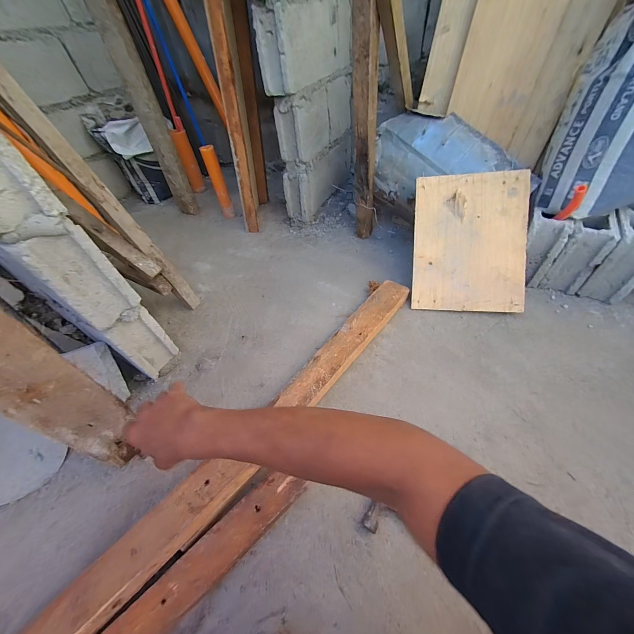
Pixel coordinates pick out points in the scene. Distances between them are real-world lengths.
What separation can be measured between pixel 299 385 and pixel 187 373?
13.17 inches

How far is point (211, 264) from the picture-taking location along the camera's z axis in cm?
112.3

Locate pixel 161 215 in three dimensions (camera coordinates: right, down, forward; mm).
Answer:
(-849, -556, 1458)

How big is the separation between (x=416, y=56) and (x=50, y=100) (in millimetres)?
1708

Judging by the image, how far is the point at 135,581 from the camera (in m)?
0.427

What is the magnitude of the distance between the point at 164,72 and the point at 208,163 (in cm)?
66.6

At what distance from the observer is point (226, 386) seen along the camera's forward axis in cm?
71.4

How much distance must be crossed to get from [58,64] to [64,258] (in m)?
1.633

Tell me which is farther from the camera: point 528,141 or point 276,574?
point 528,141

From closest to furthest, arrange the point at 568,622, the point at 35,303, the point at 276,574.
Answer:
1. the point at 568,622
2. the point at 276,574
3. the point at 35,303

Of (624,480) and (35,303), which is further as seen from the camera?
(35,303)

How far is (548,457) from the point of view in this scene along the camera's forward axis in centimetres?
54.3

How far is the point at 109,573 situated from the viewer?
432mm

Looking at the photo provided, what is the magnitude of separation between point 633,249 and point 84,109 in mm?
2325

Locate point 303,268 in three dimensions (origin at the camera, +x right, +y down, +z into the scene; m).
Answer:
(-0.051, -0.184, 1.018)

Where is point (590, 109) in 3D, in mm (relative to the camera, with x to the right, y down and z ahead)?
(648, -492, 630)

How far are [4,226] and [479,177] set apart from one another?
1.051m

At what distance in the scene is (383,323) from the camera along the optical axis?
763mm

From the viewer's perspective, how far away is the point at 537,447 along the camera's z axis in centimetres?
55.4

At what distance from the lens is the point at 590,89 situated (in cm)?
63.3

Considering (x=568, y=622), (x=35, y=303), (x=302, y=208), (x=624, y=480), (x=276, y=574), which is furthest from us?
(x=302, y=208)

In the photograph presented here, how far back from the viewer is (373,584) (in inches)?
17.46

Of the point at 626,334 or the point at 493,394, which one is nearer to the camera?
the point at 493,394
